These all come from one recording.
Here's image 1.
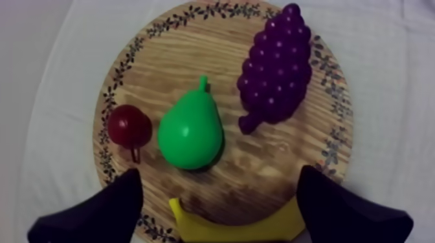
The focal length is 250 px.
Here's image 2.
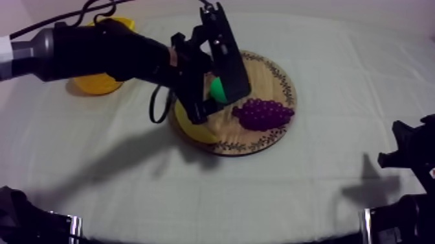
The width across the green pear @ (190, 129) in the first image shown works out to 2.6 inches.
